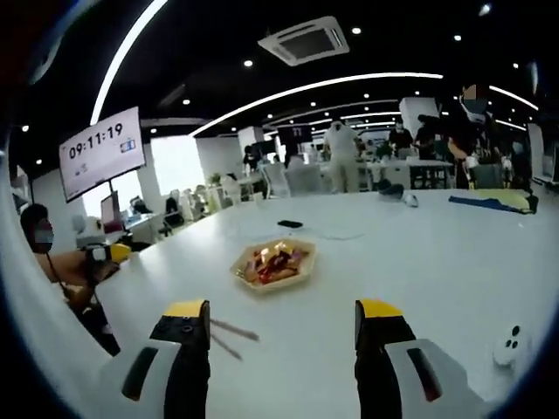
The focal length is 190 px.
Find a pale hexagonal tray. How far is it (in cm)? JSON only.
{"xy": [293, 243], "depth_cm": 49.6}
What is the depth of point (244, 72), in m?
2.659
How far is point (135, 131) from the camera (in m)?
0.658
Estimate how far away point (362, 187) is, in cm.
250.2
